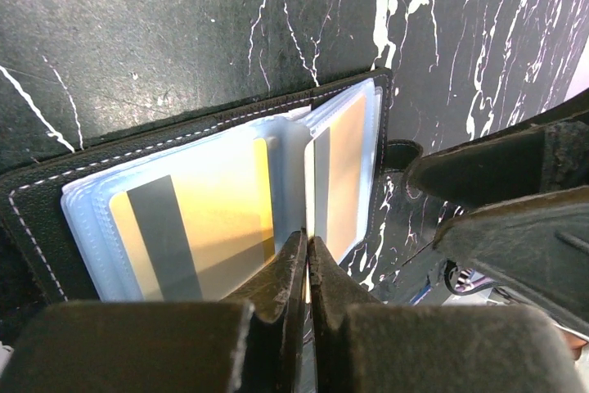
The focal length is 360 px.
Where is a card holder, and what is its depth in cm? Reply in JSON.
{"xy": [28, 190], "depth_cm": 8.1}
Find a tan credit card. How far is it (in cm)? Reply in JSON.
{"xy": [194, 217], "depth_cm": 11.2}
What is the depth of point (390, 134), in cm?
20.1
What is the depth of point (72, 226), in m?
0.09
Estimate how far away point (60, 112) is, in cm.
8.5
